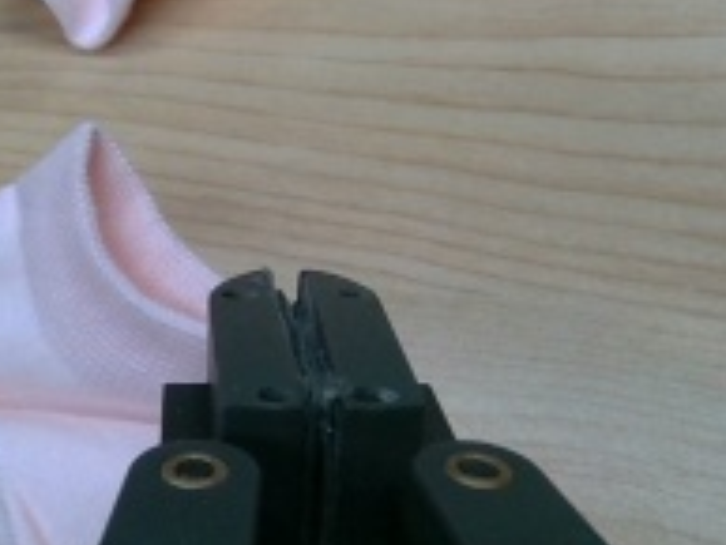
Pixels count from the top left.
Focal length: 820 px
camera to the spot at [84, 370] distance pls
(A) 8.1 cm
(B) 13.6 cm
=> B
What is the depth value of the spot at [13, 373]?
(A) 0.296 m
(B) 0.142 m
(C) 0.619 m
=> B
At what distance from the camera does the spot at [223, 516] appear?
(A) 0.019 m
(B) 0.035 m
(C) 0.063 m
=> C
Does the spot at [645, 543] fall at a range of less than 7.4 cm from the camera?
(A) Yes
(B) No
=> B
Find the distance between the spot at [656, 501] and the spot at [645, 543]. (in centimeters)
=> 0.6 cm
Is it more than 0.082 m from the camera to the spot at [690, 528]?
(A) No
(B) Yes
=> B
